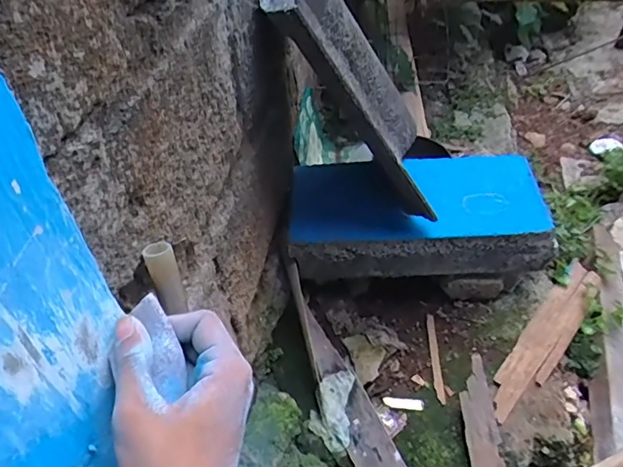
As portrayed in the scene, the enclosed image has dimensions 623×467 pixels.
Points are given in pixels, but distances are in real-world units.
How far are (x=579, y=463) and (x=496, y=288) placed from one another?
0.26 m

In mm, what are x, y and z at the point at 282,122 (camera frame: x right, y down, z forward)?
(-46, -175, 792)

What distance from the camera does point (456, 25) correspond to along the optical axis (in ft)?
4.15

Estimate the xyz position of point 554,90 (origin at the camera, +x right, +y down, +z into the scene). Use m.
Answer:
(0.677, -0.398, 1.406)

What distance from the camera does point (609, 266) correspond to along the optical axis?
0.85 meters

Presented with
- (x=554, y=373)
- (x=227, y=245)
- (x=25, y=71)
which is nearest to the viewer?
(x=25, y=71)

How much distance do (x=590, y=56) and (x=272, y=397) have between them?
139.8 centimetres

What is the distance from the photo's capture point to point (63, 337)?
0.26 meters

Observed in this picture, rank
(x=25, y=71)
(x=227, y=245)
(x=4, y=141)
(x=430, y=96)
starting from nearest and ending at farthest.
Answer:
1. (x=4, y=141)
2. (x=25, y=71)
3. (x=227, y=245)
4. (x=430, y=96)

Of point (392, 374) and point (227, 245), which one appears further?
point (392, 374)

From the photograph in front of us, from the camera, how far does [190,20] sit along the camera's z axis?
43.5 cm

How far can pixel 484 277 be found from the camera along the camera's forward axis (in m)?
0.78

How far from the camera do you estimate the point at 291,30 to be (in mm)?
536

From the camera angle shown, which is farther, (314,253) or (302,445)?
(314,253)

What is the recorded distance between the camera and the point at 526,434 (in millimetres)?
670

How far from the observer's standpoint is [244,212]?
64.0 centimetres

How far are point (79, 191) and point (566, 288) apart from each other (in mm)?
762

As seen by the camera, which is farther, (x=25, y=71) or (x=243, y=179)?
(x=243, y=179)

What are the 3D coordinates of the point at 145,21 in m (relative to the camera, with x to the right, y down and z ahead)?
(-0.119, -0.151, 0.360)

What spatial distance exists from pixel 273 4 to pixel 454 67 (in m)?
0.98

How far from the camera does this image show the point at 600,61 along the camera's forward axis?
1468 mm

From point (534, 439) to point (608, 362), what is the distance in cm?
19.2

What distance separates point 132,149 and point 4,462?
20.6cm
